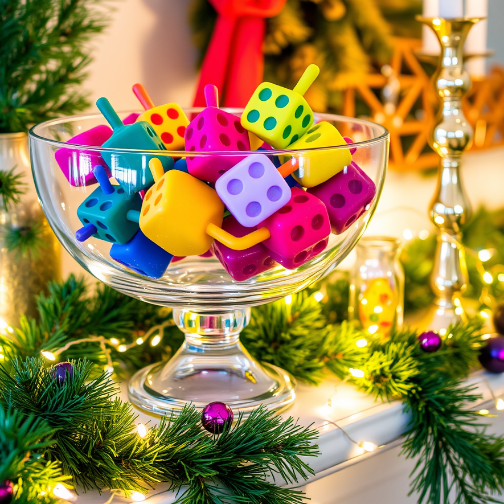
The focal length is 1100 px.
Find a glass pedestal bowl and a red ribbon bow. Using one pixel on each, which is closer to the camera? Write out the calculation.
Glass pedestal bowl: pixel (200, 274), depth ≈ 71.0 cm
Red ribbon bow: pixel (240, 16), depth ≈ 86.0 cm
Compare the depths: 71.0 < 86.0
Closer: glass pedestal bowl
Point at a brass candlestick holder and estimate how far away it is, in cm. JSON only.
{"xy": [449, 171], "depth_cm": 80.9}
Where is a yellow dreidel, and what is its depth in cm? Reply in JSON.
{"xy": [189, 214], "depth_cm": 60.5}
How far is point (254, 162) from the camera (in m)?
0.597
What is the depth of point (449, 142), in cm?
79.8
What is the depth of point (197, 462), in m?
0.609
